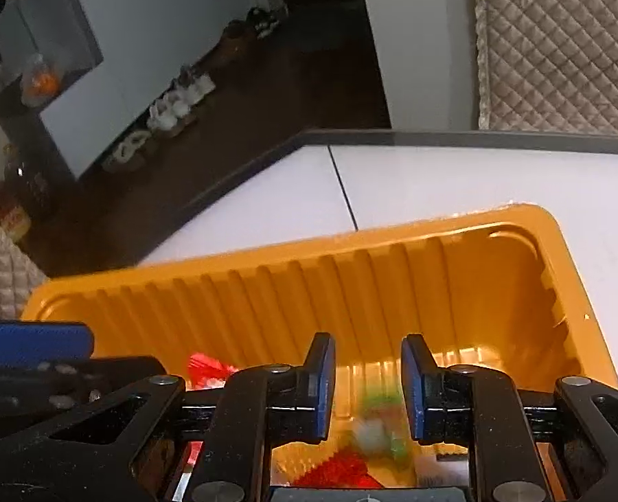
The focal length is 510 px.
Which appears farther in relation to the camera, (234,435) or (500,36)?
(500,36)

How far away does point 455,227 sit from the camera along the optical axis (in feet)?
0.70

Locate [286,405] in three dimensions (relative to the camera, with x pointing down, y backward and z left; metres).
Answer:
(0.029, -0.094, 0.005)

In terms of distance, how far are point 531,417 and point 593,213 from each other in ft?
0.79

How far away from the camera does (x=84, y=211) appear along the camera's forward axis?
6.319 ft

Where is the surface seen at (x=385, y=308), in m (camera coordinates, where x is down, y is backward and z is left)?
(0.027, -0.234, -0.035)

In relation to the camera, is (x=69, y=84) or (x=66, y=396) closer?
(x=66, y=396)

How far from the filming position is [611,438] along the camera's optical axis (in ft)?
0.21

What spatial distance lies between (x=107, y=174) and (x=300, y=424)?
2.15 meters

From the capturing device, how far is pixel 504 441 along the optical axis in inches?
2.74

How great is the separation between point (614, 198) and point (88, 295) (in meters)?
0.32

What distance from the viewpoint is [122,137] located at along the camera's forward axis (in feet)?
6.96

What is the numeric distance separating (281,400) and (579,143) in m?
0.32

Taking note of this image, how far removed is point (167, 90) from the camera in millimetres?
2287

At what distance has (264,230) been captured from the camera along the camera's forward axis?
35.3 cm

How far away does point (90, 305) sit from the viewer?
0.26 m

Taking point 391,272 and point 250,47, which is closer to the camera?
point 391,272

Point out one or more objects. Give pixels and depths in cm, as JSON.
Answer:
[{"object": "blurred green sweet", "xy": [380, 432], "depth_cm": 22.1}, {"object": "orange ribbed tray", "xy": [335, 291], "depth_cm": 23.3}]
